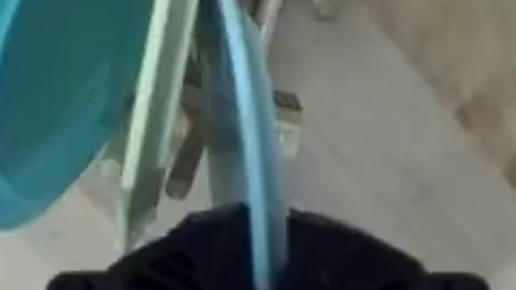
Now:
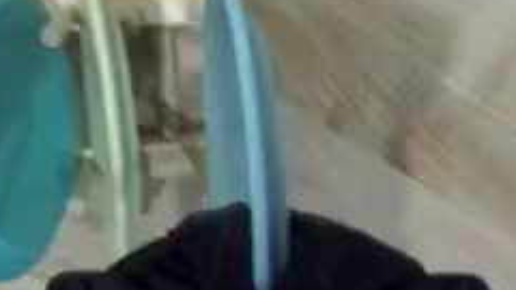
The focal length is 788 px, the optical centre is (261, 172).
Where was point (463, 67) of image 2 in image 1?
out of view
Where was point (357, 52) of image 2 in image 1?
out of view
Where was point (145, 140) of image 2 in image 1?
hidden
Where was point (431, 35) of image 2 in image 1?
out of view
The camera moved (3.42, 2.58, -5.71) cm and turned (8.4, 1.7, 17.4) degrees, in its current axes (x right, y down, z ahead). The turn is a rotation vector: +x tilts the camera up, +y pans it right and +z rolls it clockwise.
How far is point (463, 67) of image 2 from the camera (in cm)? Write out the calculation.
In image 1: out of view, so can't triangulate
Depth ~ 37.4 cm
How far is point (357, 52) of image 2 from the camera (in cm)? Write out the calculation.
In image 1: out of view, so can't triangulate
Depth ~ 36.5 cm
